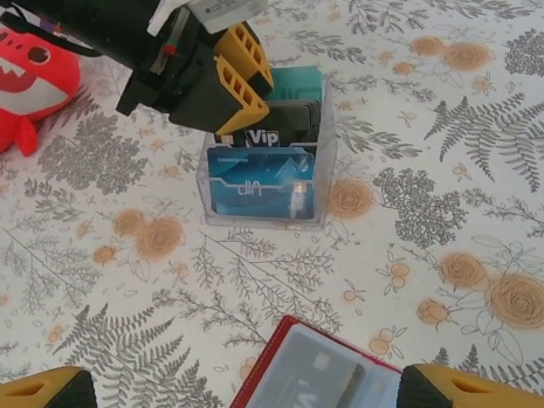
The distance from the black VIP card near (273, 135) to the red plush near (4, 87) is 13.1 in.
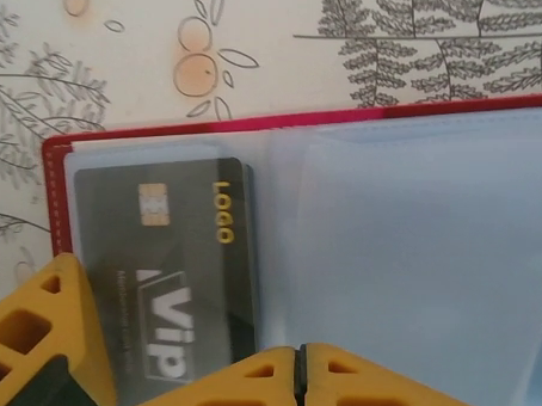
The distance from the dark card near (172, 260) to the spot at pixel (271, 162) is 1.4 in.
